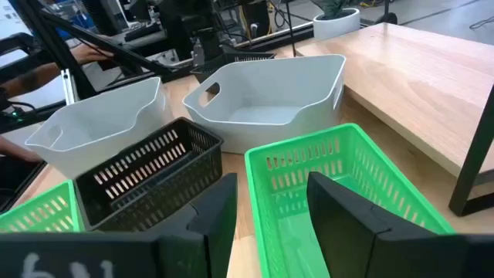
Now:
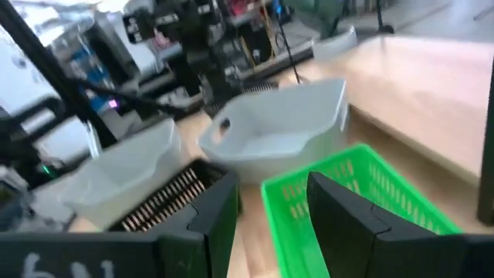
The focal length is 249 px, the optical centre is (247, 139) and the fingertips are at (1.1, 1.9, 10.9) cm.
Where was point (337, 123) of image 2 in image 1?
[331, 100]
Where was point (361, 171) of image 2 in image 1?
[347, 150]
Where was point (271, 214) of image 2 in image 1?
[253, 184]
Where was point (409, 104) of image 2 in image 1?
[404, 93]
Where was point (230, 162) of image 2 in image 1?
[215, 127]
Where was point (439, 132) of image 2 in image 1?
[431, 123]
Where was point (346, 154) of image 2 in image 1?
[334, 132]
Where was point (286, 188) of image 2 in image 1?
[271, 160]
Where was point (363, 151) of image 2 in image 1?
[352, 131]
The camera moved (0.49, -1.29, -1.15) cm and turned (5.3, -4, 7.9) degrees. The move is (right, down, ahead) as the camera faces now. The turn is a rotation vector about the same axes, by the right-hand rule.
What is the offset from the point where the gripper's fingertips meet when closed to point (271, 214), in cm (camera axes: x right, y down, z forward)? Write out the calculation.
In image 1: (253, 184)
Lens distortion: small
Without the rotation = (253, 184) rotated by (-5.3, 4, -7.9) degrees = (279, 206)
Shift in x = 279 - 271 = 8 px, too small to triangulate
Depth by eye ≈ 22.4 cm
Right of the camera = (x - centre x) × depth / focal length = (271 - 247) × 22.4 / 249 = 2.2 cm
Down from the camera = (y - centre y) × depth / focal length = (214 - 139) × 22.4 / 249 = 6.7 cm
Offset = (right, down, depth) - fingertips = (2.2, 6.7, 22.4) - (1.1, 1.9, 10.9) = (1.1, 4.8, 11.5) cm
Would the fingertips close on that exact spot? no
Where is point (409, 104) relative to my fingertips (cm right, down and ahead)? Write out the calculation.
In image 1: (404, 93)
Lens distortion: small, but the point shifts too little to triangulate reliably
Depth by eye ≈ 28.9 cm
Right of the camera ≈ 19.0 cm
Down from the camera ≈ -4.1 cm
Offset = (right, down, depth) - fingertips = (19.0, -4.1, 28.9) - (1.1, 1.9, 10.9) = (17.9, -6.0, 18.0) cm
Would the fingertips close on that exact spot? no
